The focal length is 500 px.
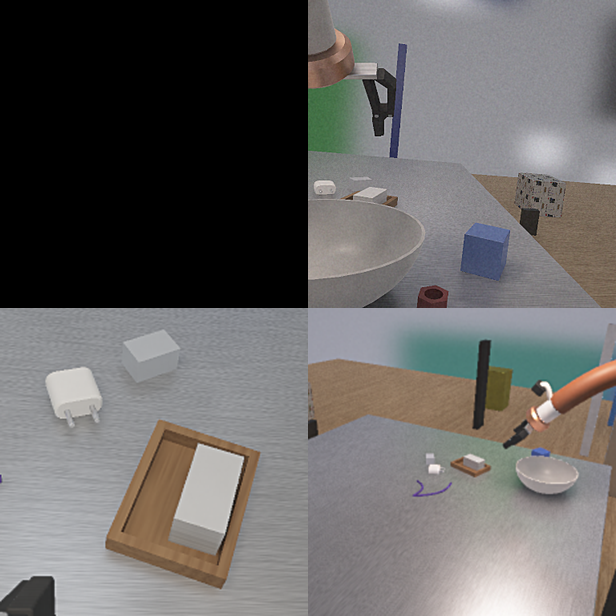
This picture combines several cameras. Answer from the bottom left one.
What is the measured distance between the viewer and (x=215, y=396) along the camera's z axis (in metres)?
0.411

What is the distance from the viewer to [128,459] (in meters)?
0.363

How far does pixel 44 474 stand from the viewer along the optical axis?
34.8 cm

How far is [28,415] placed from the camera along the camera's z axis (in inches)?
14.89

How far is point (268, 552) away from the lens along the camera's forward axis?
329mm

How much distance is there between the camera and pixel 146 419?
388mm
